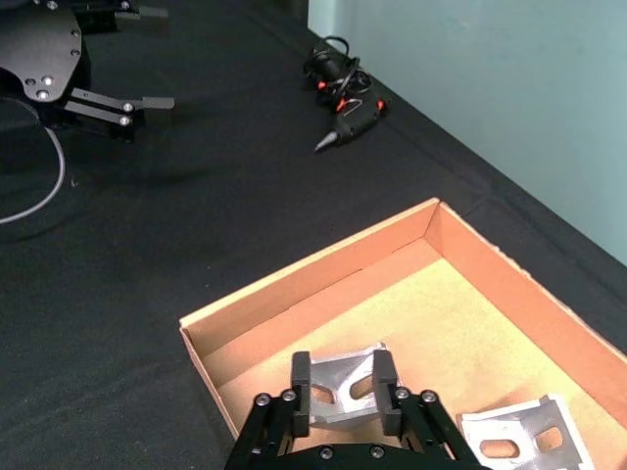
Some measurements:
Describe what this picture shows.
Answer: A black gripper reaches into an open cardboard box holding silver metal parts, on a black cloth surface with another piece of robotic hardware and a black corded tool nearby.
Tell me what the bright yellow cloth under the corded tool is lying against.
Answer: The cloth is black, not yellow, and it meets a pale blue-green wall or panel.
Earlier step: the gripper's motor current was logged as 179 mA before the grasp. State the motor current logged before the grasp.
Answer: 179 mA
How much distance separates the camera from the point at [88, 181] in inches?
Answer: I'd estimate 12.4 inches.
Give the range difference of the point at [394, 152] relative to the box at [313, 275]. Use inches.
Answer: It's 5.5 inches deeper.
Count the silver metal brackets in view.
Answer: There are two silver metal brackets.
